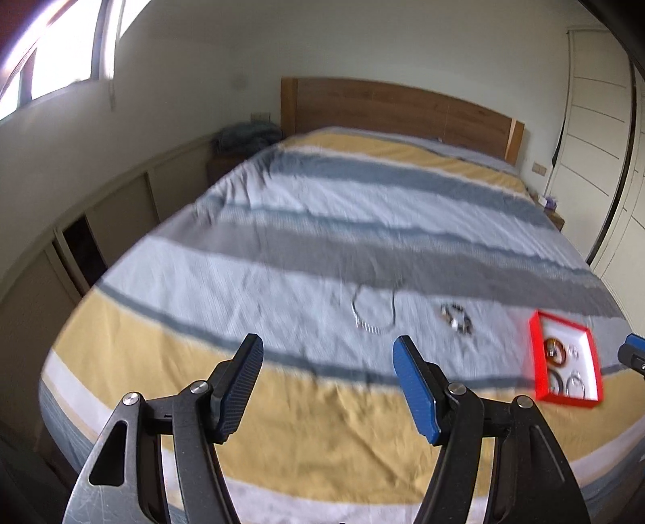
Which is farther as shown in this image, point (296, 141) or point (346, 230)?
point (296, 141)

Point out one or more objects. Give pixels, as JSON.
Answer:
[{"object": "silver chain necklace", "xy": [373, 310]}, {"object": "white floor", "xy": [569, 364]}, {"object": "dark beaded bracelet", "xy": [456, 317]}]

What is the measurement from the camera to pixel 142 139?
87.2 centimetres

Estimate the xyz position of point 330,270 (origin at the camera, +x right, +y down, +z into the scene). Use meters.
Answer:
(0.006, -0.009, 0.506)

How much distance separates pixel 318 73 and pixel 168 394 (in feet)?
6.268

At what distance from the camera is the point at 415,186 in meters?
0.935

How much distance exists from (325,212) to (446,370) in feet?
1.728

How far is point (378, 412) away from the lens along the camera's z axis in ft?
0.949

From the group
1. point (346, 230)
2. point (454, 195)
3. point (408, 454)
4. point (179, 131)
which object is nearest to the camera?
point (408, 454)

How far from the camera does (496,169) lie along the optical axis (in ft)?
4.012

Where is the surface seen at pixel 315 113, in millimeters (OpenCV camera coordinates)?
(-89, -1153, 1505)

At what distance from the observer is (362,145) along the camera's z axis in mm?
1252

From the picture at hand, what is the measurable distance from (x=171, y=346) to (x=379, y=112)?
1.768 m

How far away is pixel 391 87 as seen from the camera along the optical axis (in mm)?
1308

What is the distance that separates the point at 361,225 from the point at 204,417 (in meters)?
0.631

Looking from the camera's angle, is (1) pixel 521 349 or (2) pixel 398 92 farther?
(2) pixel 398 92

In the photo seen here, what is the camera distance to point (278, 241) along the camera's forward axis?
57.0 cm

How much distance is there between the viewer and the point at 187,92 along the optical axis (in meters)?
1.035
